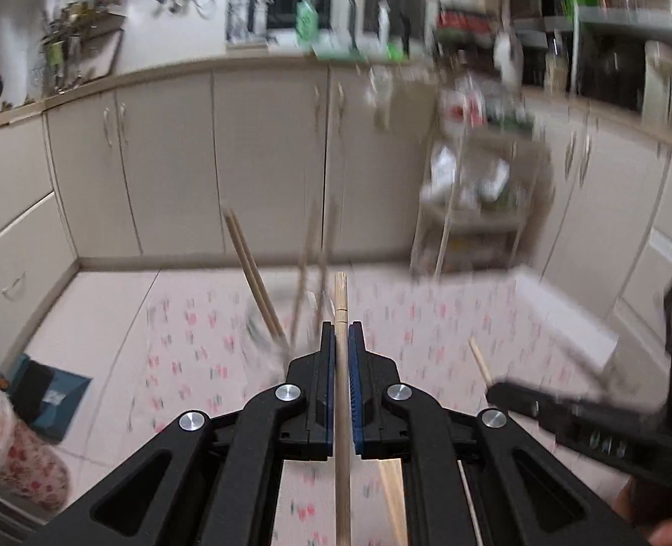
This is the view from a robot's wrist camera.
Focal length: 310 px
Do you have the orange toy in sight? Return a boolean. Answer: False
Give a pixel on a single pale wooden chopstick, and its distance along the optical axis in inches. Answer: x=341, y=429, 4.3 inches
